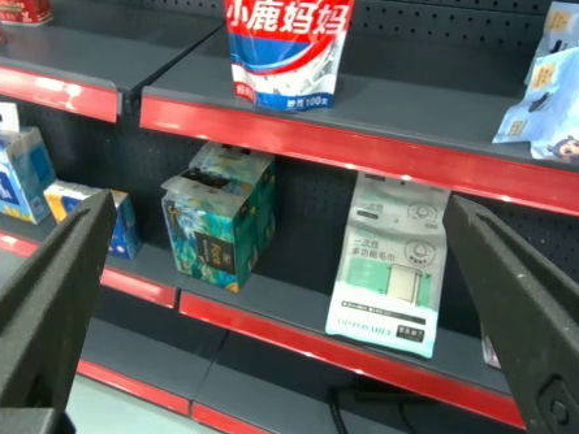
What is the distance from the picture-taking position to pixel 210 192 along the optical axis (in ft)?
2.173

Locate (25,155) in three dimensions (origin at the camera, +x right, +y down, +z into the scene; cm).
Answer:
(-49.0, -11.5, 74.9)

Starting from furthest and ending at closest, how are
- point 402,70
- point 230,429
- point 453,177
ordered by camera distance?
1. point 230,429
2. point 402,70
3. point 453,177

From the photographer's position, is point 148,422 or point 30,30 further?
point 148,422

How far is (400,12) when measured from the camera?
2.107 ft

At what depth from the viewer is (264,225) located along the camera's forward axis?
0.797 meters

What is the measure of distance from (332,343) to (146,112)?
1.487 ft

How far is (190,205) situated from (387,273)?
33.8cm

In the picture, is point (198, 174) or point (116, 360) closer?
point (198, 174)

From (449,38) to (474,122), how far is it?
0.225 m

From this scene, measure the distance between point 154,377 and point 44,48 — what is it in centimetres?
71.5

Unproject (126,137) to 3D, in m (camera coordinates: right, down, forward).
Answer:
(-0.343, -0.167, 0.872)

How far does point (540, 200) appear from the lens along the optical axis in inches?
17.42

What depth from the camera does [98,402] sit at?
38.49 inches

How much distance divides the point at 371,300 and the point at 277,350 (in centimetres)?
42.6

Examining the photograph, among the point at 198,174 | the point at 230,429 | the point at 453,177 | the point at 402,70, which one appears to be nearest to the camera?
the point at 453,177

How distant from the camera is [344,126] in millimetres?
466

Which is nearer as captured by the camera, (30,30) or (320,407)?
(30,30)

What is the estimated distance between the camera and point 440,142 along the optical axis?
0.451m

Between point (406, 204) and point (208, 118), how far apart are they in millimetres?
417

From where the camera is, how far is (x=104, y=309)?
1.067m

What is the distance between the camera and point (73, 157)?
954mm

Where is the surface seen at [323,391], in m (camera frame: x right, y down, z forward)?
(0.075, 0.405, 0.985)
